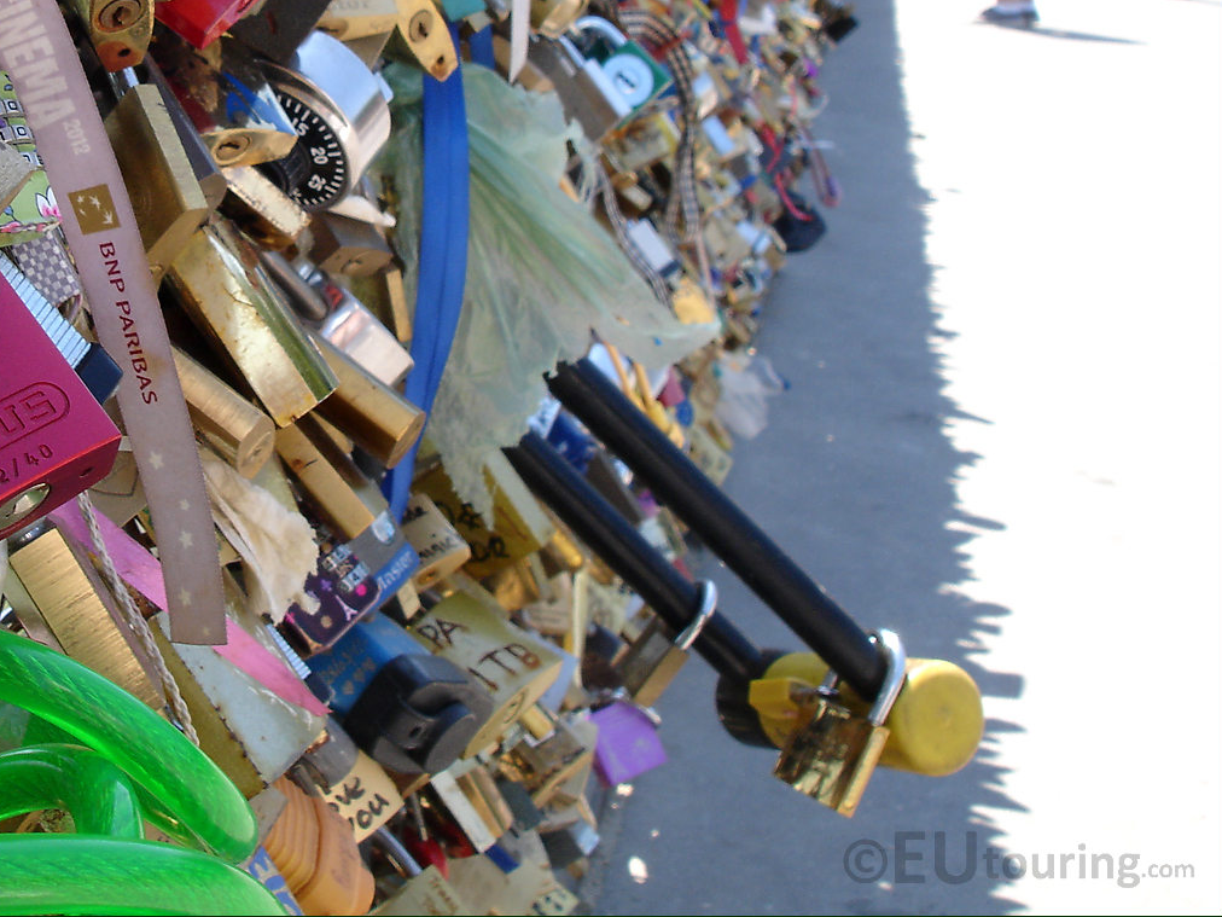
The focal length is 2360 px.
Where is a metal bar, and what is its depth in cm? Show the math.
Location: (722, 526)
Edge pixels: (560, 366), (880, 680)
Apparent span = √((880 − 560)² + (680 − 366)²) = 448 px
Actual span ≈ 13.7 cm
Distance from the camera = focal length × actual span / apparent span = 2360 × 13.7 / 448 = 72.2 cm
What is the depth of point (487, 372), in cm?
68.9
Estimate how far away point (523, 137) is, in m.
0.731
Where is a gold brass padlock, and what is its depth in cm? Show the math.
Location: (841, 736)
Edge pixels: (806, 794), (898, 637)
Apparent span = √((898 − 806)² + (794 − 637)²) = 182 px
Actual span ≈ 5.4 cm
Distance from the camera = focal length × actual span / apparent span = 2360 × 5.4 / 182 = 70.0 cm
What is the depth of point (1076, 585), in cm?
104.6
